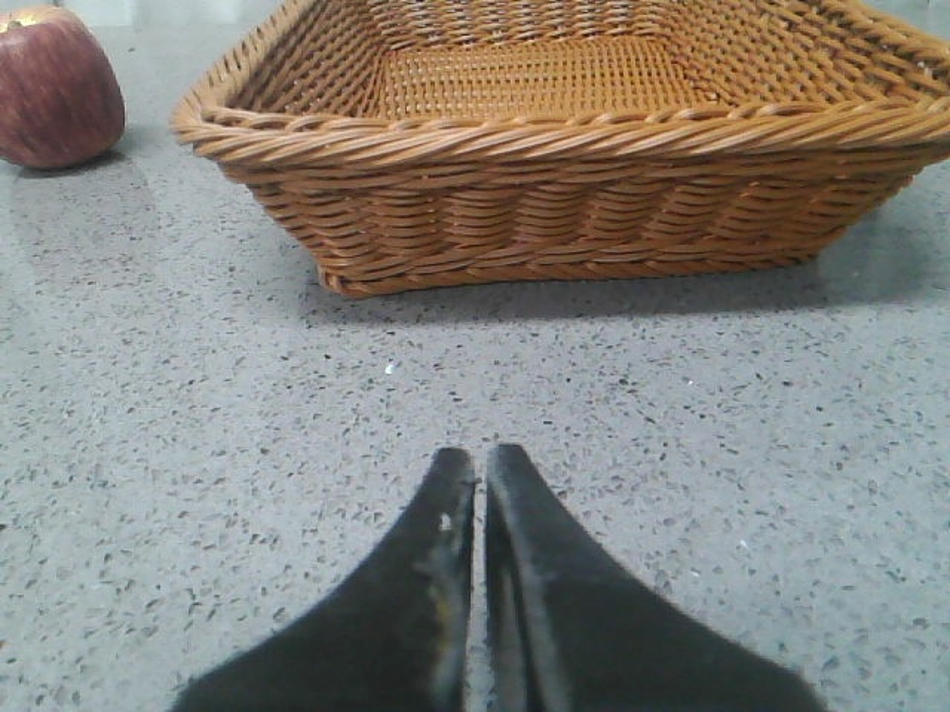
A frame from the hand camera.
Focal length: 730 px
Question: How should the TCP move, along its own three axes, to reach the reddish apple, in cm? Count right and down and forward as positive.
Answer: (-18.0, -5.3, 24.7)

